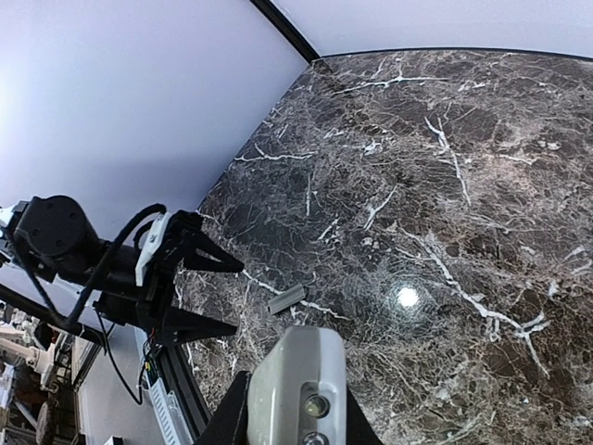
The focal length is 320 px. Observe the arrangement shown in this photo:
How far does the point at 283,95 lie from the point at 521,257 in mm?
730

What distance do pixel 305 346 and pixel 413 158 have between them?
38.6 cm

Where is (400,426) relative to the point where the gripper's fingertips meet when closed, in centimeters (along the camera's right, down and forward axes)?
(10.5, 13.7, 14.8)

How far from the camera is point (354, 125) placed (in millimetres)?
518

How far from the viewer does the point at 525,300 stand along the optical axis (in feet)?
0.737

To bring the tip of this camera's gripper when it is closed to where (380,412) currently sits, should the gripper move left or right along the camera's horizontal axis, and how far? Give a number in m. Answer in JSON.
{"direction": "right", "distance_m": 0.090}

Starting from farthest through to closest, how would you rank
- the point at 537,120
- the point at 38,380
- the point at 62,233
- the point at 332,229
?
the point at 38,380 → the point at 332,229 → the point at 537,120 → the point at 62,233

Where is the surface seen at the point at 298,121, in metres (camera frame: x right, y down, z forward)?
(0.023, -0.215, 0.652)

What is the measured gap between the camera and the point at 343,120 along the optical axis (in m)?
0.549

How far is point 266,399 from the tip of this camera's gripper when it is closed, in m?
0.036

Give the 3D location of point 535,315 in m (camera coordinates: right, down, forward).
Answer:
(0.217, 0.081, 0.212)

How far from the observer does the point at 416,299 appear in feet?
0.992

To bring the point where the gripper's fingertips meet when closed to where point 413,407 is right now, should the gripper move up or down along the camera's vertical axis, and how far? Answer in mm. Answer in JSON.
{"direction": "down", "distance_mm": 119}

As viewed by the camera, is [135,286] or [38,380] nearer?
[135,286]

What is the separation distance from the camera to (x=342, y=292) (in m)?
0.369

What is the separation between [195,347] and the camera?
0.500m

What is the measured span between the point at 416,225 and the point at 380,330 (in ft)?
0.413

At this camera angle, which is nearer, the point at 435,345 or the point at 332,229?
the point at 435,345

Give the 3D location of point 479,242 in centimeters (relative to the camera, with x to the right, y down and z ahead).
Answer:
(19.6, 2.0, 28.4)

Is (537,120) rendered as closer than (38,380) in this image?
Yes

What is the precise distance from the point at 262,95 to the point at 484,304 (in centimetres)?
72.5

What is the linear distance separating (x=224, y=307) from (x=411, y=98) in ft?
1.490

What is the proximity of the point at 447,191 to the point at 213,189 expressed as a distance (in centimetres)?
56.5

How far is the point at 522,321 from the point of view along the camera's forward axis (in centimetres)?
21.8

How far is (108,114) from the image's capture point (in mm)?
618

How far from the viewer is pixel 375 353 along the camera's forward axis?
0.302 m

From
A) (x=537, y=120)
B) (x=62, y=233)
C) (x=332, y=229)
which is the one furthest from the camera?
(x=332, y=229)
